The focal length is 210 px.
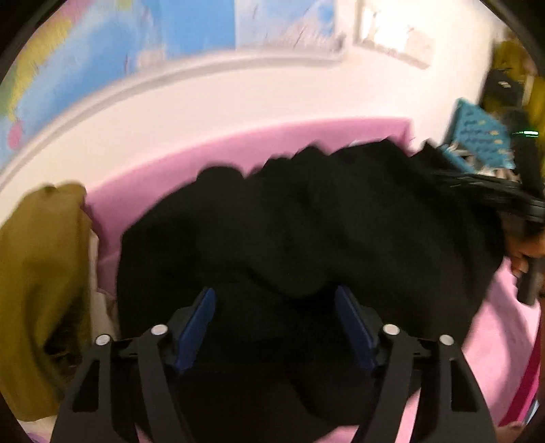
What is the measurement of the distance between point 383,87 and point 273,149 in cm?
25.2

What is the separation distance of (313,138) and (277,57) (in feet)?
0.44

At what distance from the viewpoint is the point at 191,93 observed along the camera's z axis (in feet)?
0.59

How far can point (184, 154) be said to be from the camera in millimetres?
224

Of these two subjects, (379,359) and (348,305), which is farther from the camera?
(348,305)

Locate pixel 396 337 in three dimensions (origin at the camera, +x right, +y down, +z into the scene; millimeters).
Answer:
(47, 41, 63)

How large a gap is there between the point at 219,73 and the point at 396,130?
37.1 cm

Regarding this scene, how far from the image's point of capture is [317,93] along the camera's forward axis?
24.8cm

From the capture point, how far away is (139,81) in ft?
0.44

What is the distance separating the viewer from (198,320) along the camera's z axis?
87 millimetres

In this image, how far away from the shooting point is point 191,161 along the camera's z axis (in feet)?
0.75

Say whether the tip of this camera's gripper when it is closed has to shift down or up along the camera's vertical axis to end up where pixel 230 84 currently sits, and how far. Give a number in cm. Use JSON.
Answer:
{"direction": "up", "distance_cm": 20.1}

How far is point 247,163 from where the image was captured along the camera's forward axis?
0.855 ft

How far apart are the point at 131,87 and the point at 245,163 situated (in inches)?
6.80

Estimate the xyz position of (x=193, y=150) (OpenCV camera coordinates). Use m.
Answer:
(-0.097, -0.097, 0.227)

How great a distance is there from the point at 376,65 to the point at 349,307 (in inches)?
14.44

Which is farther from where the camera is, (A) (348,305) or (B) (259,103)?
(B) (259,103)

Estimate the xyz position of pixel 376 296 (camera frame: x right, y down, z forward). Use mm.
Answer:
(64, 41, 114)

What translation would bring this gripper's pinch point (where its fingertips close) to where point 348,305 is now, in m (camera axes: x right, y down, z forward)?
(0.036, 0.001, -0.039)

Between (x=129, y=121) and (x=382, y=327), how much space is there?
0.27m

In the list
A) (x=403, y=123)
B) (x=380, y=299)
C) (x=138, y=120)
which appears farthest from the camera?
(x=403, y=123)

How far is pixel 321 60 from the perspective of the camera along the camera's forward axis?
204 mm

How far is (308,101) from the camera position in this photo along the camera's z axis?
0.830ft

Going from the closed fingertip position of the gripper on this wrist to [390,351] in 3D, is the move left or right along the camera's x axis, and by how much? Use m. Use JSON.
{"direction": "right", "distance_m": 0.042}

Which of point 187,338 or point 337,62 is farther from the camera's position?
point 337,62

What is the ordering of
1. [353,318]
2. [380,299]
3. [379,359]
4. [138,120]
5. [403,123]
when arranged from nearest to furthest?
[379,359]
[353,318]
[380,299]
[138,120]
[403,123]

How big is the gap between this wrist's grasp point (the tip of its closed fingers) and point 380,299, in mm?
69
